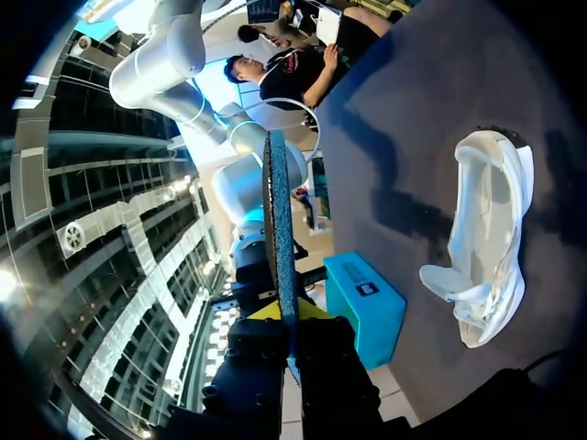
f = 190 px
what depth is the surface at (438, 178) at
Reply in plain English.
Approximately 262 millimeters.
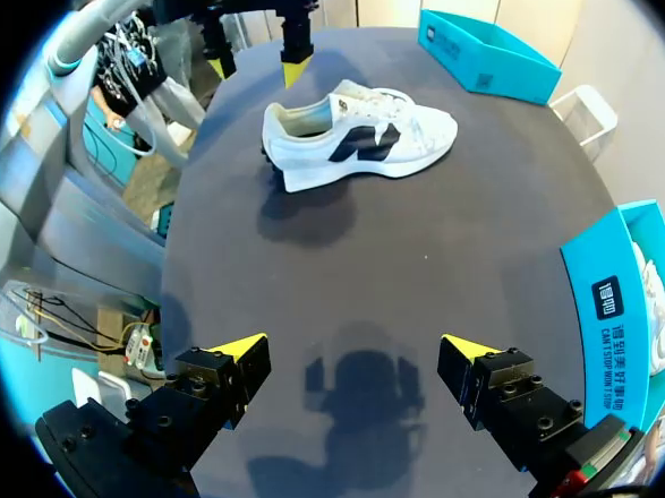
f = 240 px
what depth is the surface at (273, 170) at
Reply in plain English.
Approximately 363 millimeters.
